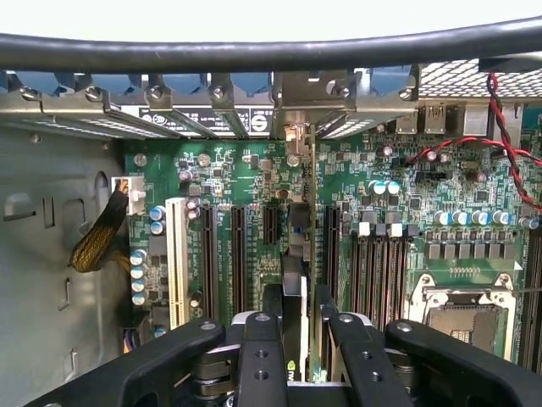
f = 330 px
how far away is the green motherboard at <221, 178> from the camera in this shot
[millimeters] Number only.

220

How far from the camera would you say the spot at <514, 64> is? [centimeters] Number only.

8.3

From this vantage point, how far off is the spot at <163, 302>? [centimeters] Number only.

22.7

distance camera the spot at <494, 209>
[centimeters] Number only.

22.5

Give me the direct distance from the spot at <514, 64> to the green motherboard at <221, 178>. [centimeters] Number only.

16.7

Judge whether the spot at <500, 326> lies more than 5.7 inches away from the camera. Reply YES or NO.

YES.

